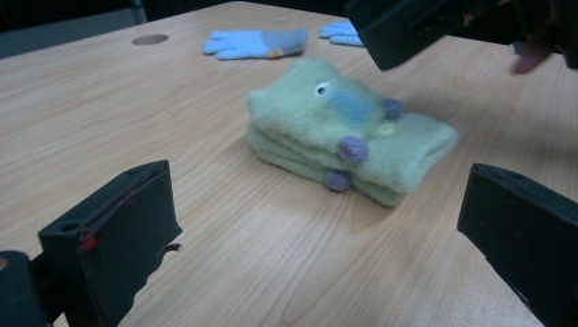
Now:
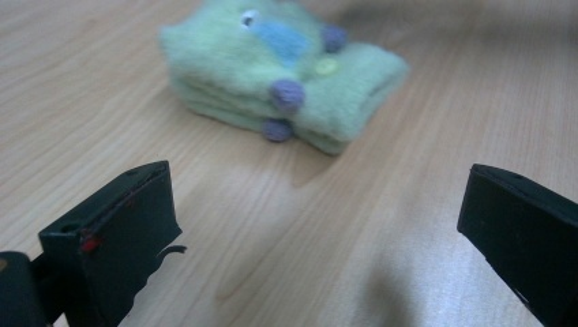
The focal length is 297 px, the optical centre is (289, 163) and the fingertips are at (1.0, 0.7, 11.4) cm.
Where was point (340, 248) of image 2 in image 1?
[398, 291]
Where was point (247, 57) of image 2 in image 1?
[320, 117]
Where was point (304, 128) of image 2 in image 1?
[365, 180]
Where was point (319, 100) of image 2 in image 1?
[381, 155]
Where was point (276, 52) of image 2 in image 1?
[344, 115]
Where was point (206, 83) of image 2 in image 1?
[284, 135]
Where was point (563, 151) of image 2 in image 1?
out of view
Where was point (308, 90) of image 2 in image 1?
[371, 147]
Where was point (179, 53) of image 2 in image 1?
[265, 110]
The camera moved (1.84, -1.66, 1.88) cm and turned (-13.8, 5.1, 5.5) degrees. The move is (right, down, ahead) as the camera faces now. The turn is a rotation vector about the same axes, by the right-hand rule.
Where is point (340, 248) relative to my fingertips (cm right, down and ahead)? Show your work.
In image 1: (398, 291)
Lens distortion: small
With the camera's turn undone = (398, 291) rotated by (13.8, -5.1, -5.5) degrees = (370, 202)
Shift in y = 202 - 248 = -46 px
Pixels from centre = 202 - 163 = 39 px
Depth = (focal length * move down - pixels from centre * move ahead) / shift = (297 * (-1.66) - 39 * 1.88) / (-46) = (-493.02 - 73.32) / (-46) = -566.34 / (-46) = 12.3 cm
Right of the camera = (x - centre x) * depth / focal length = (340 - 289) * 12.3 / 297 = 2.1 cm
Down from the camera = (y - centre y) * depth / focal length = (248 - 163) * 12.3 / 297 = 3.5 cm
Offset = (right, down, depth) - fingertips = (2.1, 3.5, 12.3) - (1.0, 0.7, 11.4) = (1.1, 2.8, 0.9) cm
Between the fingers? no
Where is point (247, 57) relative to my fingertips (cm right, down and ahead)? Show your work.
In image 1: (320, 117)
Lens distortion: small
With the camera's turn undone = (320, 117) rotated by (13.8, -5.1, -5.5) degrees = (286, 38)
Shift in x = 286 - 247 = 39 px
Pixels from centre = 286 - 289 = -3 px
Depth = (focal length * move right - pixels from centre * move ahead) / shift = (297 * 1.84 - (-3) * 1.88) / 39 = (546.48 - (-5.64)) / 39 = 552.12 / 39 = 14.2 cm
Right of the camera = (x - centre x) * depth / focal length = (247 - 289) * 14.2 / 297 = -2.0 cm
Down from the camera = (y - centre y) * depth / focal length = (57 - 163) * 14.2 / 297 = -5.1 cm
Offset = (right, down, depth) - fingertips = (-2.0, -5.1, 14.2) - (1.0, 0.7, 11.4) = (-3.0, -5.8, 2.8) cm
Between the fingers? no
